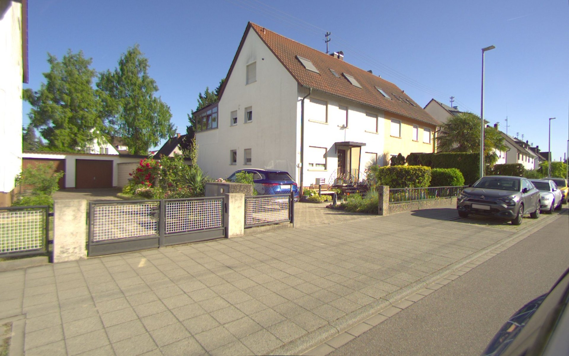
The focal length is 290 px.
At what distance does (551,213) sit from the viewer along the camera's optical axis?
12.2m

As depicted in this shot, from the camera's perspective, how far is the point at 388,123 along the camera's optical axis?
21.9 meters

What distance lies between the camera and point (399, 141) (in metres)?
23.0

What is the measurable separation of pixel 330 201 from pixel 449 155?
9198 millimetres

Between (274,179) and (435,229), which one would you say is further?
(274,179)

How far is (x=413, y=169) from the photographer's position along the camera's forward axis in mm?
15357

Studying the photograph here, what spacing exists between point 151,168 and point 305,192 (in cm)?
767

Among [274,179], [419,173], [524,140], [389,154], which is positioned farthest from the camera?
[524,140]

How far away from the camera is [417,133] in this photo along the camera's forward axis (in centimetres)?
2526

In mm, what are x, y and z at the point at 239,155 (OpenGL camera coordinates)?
(-2881, 1237, -20277)

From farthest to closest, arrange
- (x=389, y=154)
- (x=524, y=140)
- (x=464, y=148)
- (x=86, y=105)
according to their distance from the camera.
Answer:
(x=524, y=140)
(x=86, y=105)
(x=389, y=154)
(x=464, y=148)

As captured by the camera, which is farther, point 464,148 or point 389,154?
point 389,154

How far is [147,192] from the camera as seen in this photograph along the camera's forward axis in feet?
45.1

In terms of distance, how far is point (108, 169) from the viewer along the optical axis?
23023 mm

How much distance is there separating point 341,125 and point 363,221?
10374mm

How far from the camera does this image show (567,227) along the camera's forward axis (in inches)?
350

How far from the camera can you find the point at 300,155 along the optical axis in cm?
1609

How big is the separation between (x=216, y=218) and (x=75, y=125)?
117 feet

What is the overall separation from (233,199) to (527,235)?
7.54 m

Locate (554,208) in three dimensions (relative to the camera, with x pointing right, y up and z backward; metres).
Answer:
(11.65, -1.37, -12.54)

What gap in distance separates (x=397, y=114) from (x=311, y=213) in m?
15.7

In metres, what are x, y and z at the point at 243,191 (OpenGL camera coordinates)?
(-0.86, -0.38, -6.83)
